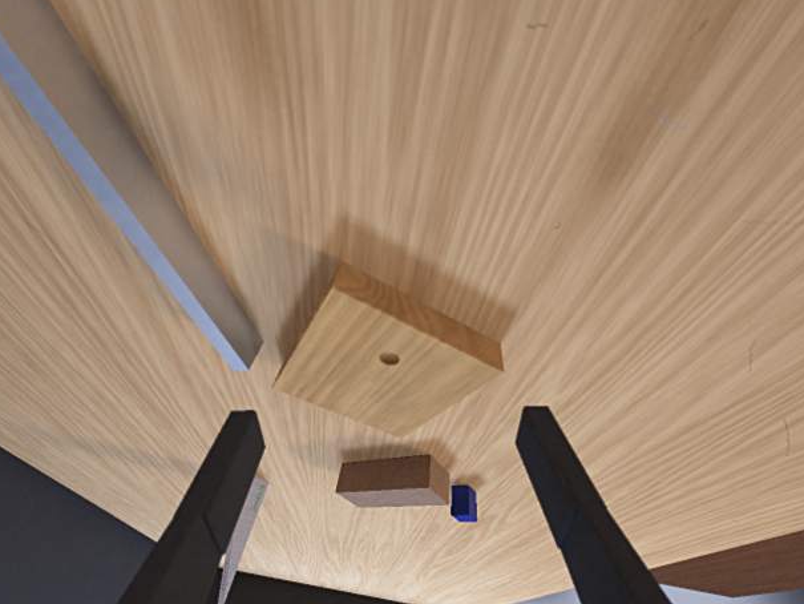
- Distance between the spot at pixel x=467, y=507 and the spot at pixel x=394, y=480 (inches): 3
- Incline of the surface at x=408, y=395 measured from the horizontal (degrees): 0
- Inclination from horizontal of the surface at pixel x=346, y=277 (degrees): 90
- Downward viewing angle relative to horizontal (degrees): 47
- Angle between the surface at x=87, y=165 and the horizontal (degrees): 1
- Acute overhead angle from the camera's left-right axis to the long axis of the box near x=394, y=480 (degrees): 28
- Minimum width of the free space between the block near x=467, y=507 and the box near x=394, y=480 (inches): 1
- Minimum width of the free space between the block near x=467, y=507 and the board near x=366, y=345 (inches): 5
